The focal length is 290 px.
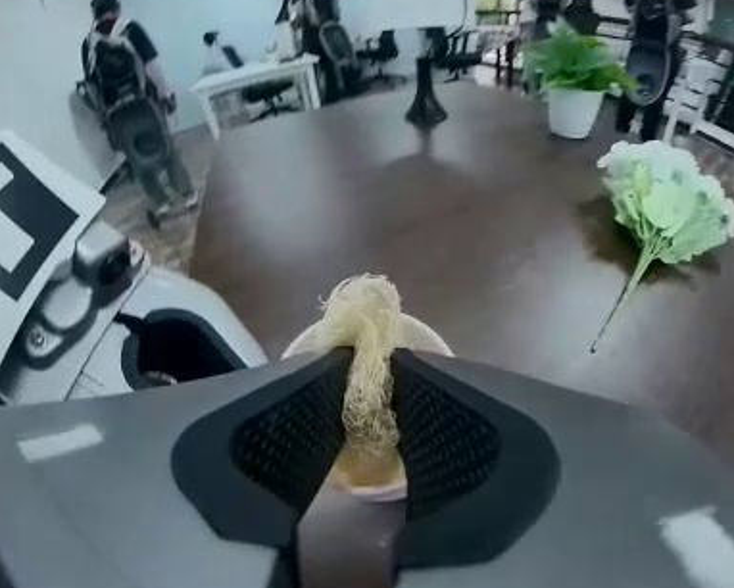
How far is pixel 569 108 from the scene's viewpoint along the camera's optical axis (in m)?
0.37

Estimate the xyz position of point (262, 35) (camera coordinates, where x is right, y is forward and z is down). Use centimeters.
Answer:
(-144.5, 267.5, -322.9)

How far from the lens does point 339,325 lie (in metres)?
0.11

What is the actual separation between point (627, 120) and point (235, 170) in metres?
2.83

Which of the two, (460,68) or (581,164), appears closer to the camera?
(581,164)

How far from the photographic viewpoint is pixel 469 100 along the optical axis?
58.7 centimetres

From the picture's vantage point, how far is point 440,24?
33.4 cm

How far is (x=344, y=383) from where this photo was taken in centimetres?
11.1

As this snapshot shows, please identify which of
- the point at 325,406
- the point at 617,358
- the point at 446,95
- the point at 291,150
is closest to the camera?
the point at 325,406

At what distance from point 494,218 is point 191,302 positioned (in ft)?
1.00

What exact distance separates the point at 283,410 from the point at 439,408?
0.04m

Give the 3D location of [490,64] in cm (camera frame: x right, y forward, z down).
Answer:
(179.0, 303.1, -314.0)

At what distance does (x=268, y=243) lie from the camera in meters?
0.33

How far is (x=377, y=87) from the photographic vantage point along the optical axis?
331.8cm

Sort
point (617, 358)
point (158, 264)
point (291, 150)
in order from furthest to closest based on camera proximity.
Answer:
point (158, 264), point (291, 150), point (617, 358)

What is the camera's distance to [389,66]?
3.29 m

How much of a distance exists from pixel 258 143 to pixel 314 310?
477 mm

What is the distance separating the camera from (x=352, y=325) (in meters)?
0.11

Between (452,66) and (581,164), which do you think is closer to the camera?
(581,164)

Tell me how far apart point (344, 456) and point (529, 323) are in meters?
0.18

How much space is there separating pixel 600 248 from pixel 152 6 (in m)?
4.86

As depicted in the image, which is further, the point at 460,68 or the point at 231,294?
the point at 460,68

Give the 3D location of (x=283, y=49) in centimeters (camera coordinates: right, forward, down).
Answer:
(-68.3, 166.1, -182.1)
